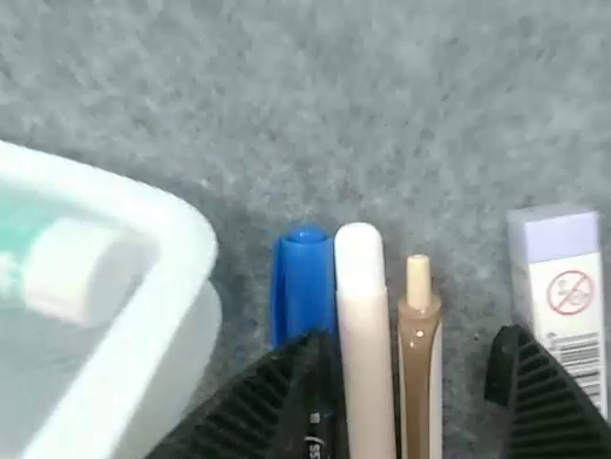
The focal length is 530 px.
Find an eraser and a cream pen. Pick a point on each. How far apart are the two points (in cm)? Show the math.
Eraser: at (562, 299), depth ≈ 11.3 cm
Cream pen: at (361, 318), depth ≈ 11.9 cm
Difference in the image plane ≈ 4.3 cm
Depth difference = 11.9 - 11.3 = 0.6 cm
Straight-line distance = √(difference in the image plane² + depth difference²) = √(4.3² + 0.6²) = 4.3 cm
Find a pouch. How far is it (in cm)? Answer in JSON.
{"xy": [154, 295], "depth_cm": 9.2}
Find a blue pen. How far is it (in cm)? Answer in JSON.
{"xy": [299, 288], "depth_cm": 12.0}
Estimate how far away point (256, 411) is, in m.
0.100
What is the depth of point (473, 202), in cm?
11.7
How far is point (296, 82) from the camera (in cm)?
11.0
